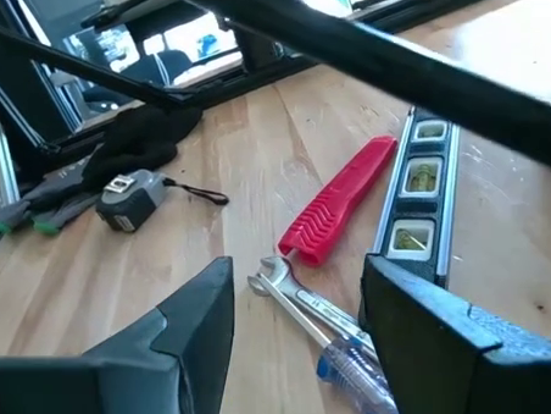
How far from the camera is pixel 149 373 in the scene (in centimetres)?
4.8

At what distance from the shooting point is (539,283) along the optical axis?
7.68 inches

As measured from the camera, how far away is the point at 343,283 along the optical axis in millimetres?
234

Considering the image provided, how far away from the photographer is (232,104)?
1.733 ft

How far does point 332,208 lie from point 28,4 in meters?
2.45

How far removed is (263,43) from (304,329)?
0.41 meters

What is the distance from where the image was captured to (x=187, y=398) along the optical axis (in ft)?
0.21

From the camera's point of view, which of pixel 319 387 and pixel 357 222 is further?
pixel 357 222

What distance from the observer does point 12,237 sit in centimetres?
43.4

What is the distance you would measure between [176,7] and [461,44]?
58.0 centimetres

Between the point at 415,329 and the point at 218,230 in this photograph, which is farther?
the point at 218,230

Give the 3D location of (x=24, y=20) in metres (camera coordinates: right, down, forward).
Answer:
(-1.329, -0.989, 2.033)

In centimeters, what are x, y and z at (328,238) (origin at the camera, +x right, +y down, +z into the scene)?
(3.3, 2.0, 24.9)

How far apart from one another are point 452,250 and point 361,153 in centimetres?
11.6

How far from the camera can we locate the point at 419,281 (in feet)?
0.29

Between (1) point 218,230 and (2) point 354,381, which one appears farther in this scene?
(1) point 218,230

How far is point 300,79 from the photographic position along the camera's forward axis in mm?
514

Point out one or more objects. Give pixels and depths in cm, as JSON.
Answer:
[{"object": "blue-handled screwdriver", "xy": [355, 362], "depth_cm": 17.7}, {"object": "silver wrench", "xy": [288, 294], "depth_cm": 23.8}]
